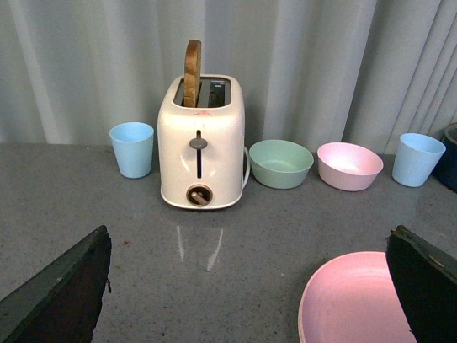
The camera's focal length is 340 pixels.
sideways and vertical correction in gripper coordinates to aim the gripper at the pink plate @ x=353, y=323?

14.6 centimeters to the right / 27.2 centimeters down

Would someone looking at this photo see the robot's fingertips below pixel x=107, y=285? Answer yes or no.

No

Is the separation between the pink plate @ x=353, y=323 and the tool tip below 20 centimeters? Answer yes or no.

No

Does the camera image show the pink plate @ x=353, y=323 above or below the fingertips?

Below

